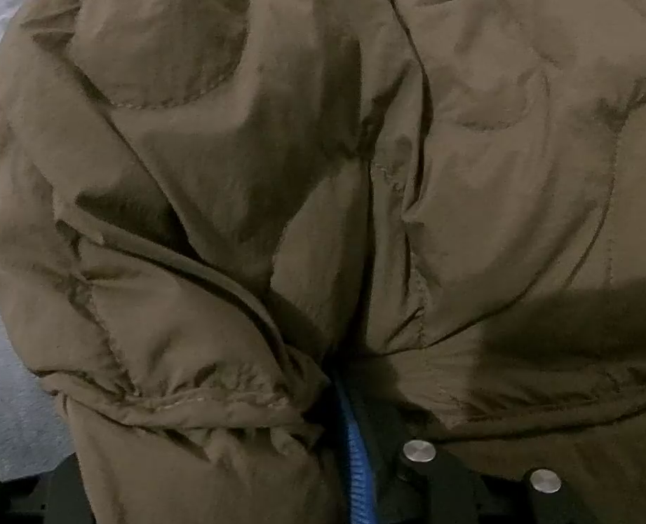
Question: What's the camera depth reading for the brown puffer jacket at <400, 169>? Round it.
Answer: approximately 11 cm

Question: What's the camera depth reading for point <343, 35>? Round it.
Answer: approximately 10 cm

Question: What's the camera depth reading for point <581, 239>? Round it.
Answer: approximately 9 cm

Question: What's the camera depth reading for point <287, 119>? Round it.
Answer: approximately 9 cm

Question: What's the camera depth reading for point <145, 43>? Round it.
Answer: approximately 8 cm

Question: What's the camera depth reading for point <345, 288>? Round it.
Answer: approximately 10 cm

